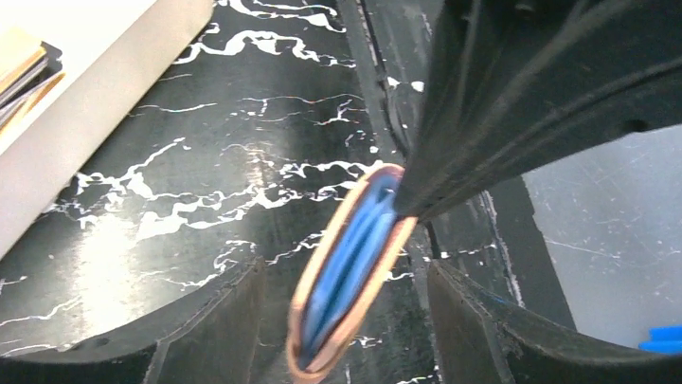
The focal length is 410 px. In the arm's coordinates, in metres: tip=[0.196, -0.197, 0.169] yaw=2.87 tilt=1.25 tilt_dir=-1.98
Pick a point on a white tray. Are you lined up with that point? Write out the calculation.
White tray: at (119, 30)
Spot straight below the gripper: (344, 268)
Error right in the image ≈ -0.106 m
Error up in the image ≈ 0.141 m
Image right, in the arm's axes = (cos(yaw), sin(yaw)) = (cos(2.87), sin(2.87)) = (-0.963, 0.268)
Image up, in the arm's axes = (-sin(yaw), cos(yaw)) = (-0.268, -0.963)
Move = error right × image right + error up × image up = -0.106 × (-0.963, 0.268) + 0.141 × (-0.268, -0.963) = (0.064, -0.164) m
Target = tip + move = (0.196, -0.197) + (0.064, -0.164) = (0.260, -0.361) m
Distance to move = √(0.064² + (-0.164)²) = 0.176 m
Lined up (within 0.02 m)? 0.176 ≥ 0.02, so no
